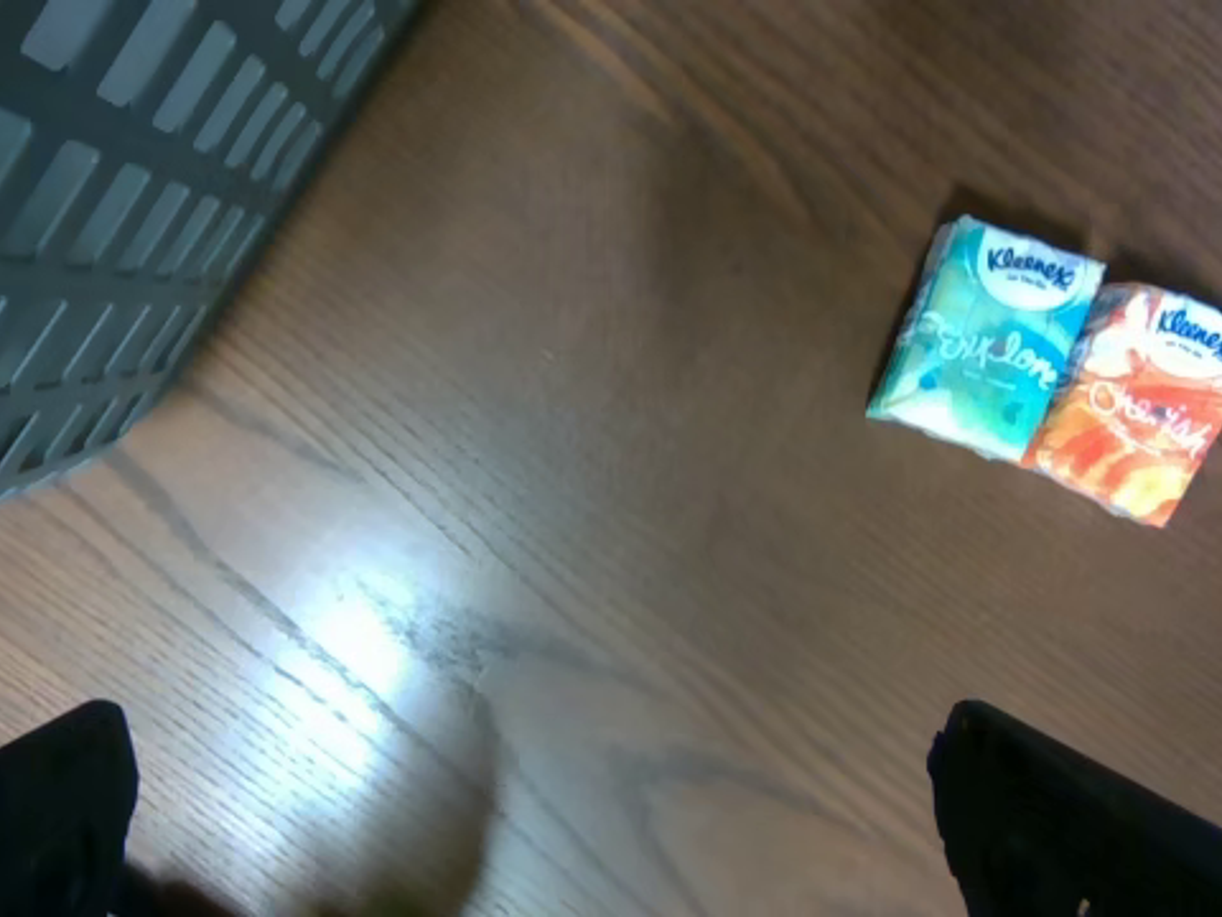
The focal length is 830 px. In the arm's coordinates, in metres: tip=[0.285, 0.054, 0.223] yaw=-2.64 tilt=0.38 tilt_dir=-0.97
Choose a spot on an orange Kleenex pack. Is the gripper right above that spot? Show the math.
Orange Kleenex pack: at (1167, 357)
Spot straight below the gripper: (546, 498)
Gap right in the image ≈ 0.211 m
Gap up in the image ≈ 0.056 m
Image right, in the arm's axes = (cos(yaw), sin(yaw)) = (cos(-2.64), sin(-2.64)) = (-0.877, -0.481)
Image up, in the arm's axes = (-sin(yaw), cos(yaw)) = (0.481, -0.877)
Move = gap right × image right + gap up × image up = 0.211 × (-0.877, -0.481) + 0.056 × (0.481, -0.877) = (-0.158, -0.151) m
Target = tip + move = (0.285, 0.054) + (-0.158, -0.151) = (0.127, -0.097) m
Length of the move = √((-0.158)² + (-0.151)²) = 0.219 m
Lined up (within 0.02 m)? 0.219 ≥ 0.02, so no
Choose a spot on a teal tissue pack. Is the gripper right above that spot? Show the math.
Teal tissue pack: at (968, 385)
Spot straight below the gripper: (546, 498)
Gap right in the image ≈ 0.146 m
Gap up in the image ≈ 0.045 m
Image right, in the arm's axes = (cos(yaw), sin(yaw)) = (cos(-2.64), sin(-2.64)) = (-0.877, -0.481)
Image up, in the arm's axes = (-sin(yaw), cos(yaw)) = (0.481, -0.877)
Move = gap right × image right + gap up × image up = 0.146 × (-0.877, -0.481) + 0.045 × (0.481, -0.877) = (-0.106, -0.110) m
Target = tip + move = (0.285, 0.054) + (-0.106, -0.110) = (0.179, -0.056) m
Length of the move = √((-0.106)² + (-0.110)²) = 0.153 m
Lined up (within 0.02 m)? 0.153 ≥ 0.02, so no
